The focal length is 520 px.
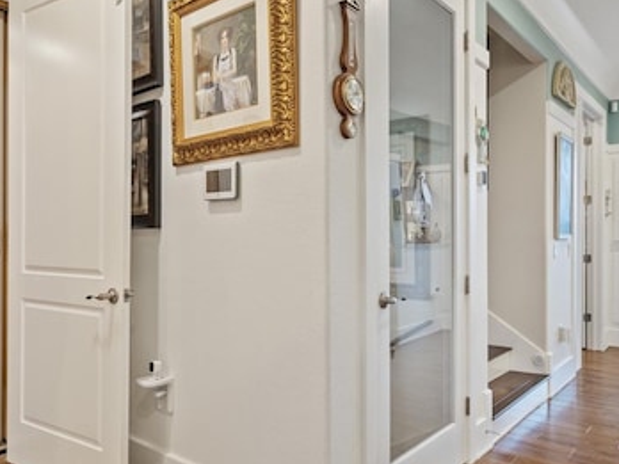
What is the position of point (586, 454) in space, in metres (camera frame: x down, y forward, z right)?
(1.19, 2.71, 1.48)

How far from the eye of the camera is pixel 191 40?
221 centimetres

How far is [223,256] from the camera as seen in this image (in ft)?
6.80

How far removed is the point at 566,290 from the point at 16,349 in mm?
3834

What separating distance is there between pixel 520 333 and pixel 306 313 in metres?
2.65

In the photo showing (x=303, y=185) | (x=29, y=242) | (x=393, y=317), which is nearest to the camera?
(x=303, y=185)

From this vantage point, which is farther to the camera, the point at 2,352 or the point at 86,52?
the point at 2,352

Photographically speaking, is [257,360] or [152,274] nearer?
[257,360]

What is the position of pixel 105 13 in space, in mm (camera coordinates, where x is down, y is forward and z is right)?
(-940, 2299, -874)

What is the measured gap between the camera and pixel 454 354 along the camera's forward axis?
2.52 meters

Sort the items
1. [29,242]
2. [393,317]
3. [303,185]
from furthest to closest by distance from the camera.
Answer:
1. [29,242]
2. [393,317]
3. [303,185]

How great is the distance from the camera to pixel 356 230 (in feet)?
6.15

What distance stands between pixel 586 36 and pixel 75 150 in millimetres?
4053

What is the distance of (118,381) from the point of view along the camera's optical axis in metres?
2.20

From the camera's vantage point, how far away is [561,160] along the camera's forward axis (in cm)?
398

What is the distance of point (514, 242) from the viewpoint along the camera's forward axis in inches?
153

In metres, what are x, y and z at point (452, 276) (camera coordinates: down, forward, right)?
(0.22, 2.54, 0.71)

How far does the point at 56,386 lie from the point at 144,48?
5.33ft

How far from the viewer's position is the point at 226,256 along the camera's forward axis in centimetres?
206

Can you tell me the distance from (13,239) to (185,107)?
1.22m

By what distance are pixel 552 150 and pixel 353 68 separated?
2586mm

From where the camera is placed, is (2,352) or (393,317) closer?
(393,317)

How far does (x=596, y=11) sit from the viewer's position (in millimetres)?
3847
